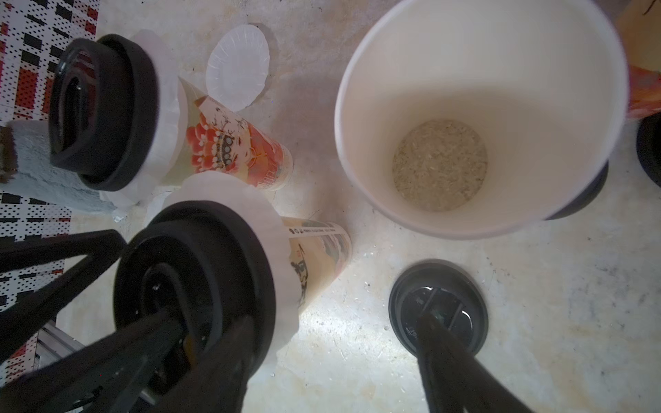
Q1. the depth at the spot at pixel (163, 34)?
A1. 16.1 in

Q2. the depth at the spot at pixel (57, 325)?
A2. 19.2 in

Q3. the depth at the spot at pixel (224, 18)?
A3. 14.1 in

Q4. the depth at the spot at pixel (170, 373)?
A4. 4.1 in

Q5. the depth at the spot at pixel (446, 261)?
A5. 9.2 in

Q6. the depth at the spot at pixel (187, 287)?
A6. 3.9 in

